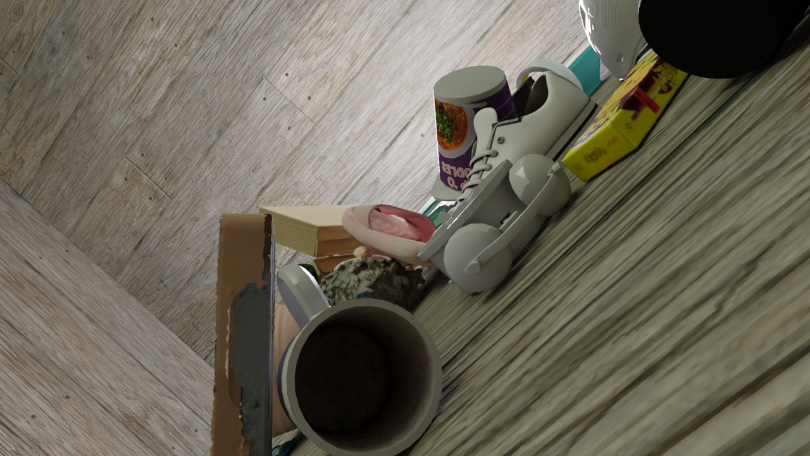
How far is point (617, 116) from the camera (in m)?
0.42
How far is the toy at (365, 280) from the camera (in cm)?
71.4
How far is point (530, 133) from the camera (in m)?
0.55
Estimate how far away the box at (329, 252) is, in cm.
89.7
